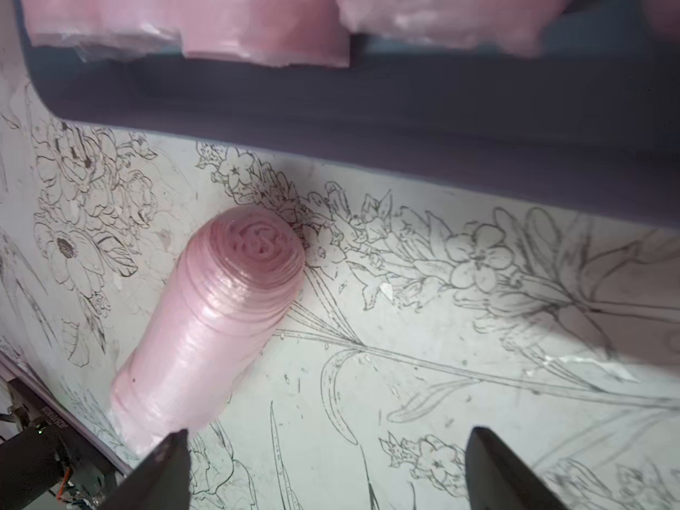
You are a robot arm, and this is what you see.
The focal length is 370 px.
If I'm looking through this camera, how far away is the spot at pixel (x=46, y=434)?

374mm

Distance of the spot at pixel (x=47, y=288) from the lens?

315mm

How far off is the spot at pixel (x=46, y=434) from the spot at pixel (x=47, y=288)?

162mm

